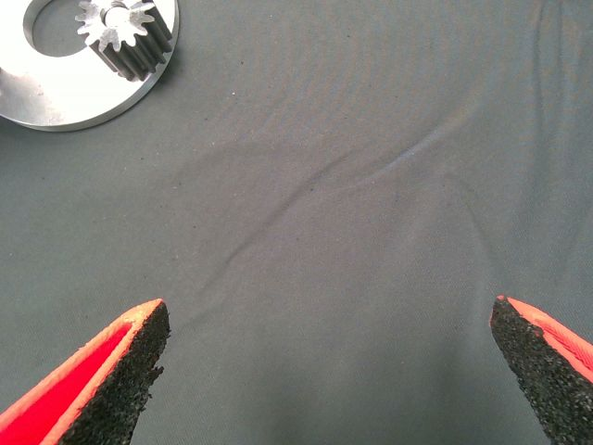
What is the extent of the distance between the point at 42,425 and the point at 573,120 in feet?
0.847

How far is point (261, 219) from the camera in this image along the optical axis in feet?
0.636

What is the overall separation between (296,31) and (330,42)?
0.021 meters

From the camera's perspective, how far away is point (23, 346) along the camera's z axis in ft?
0.612

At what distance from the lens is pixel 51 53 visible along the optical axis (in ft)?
0.706

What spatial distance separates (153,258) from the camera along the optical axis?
0.629ft

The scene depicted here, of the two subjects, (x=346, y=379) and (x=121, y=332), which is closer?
(x=121, y=332)

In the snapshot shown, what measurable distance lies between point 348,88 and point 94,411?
19.2 cm

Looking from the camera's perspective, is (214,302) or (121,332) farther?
(214,302)

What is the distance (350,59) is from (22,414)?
0.211 m

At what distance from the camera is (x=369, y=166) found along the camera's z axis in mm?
197

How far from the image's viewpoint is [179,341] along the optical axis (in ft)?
0.606

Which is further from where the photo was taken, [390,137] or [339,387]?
[390,137]

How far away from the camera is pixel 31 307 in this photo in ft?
0.621

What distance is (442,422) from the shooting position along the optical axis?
0.174 meters

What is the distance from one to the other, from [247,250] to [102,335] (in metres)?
0.113

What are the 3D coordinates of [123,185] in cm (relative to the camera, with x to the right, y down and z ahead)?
(-9.8, -2.4, 19.9)

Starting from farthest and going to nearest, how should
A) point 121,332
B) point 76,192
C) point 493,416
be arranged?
1. point 76,192
2. point 493,416
3. point 121,332

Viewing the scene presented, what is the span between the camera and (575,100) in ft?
0.653

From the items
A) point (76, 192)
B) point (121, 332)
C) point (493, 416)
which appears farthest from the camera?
point (76, 192)

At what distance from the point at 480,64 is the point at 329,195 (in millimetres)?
118

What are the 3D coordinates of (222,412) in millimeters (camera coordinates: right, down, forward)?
(-38, 92, 179)

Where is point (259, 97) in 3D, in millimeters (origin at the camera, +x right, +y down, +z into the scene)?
(-22, -76, 205)
